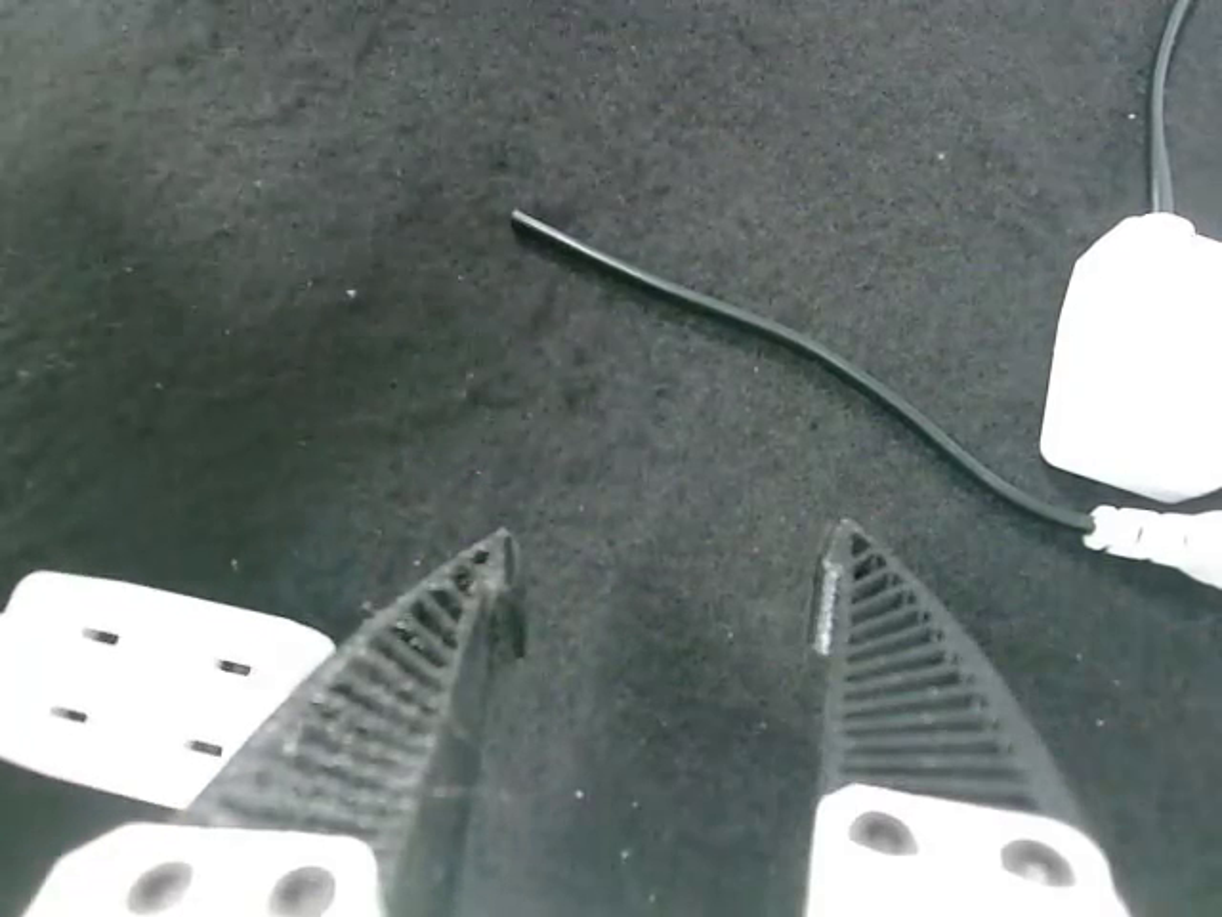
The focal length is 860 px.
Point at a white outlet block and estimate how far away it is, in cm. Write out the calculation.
Pixel: (134, 688)
Endpoints: (129, 798), (175, 595)
Apparent size = √((175 - 129)² + (798 - 595)²) = 208 px
Physical size ≈ 3.0 cm
Distance = focal length · physical size / apparent size = 860 · 3.0 / 208 = 12.4 cm
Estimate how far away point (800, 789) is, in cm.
14.5
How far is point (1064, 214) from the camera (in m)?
0.184
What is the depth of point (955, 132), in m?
0.191
